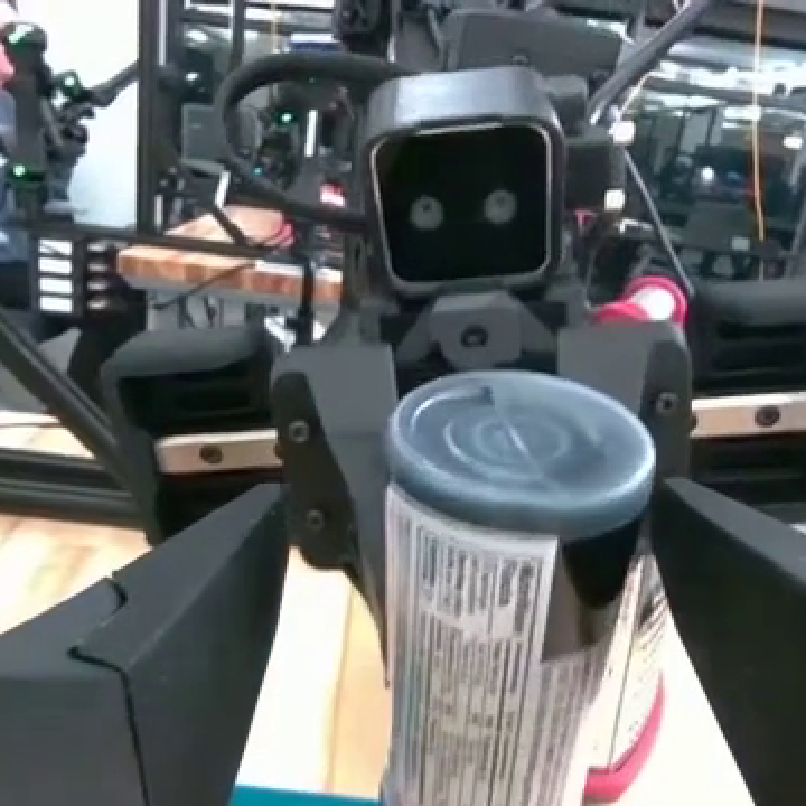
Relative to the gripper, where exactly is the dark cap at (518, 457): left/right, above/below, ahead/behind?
Right by 0.001 m, up by 0.020 m, back by 0.019 m

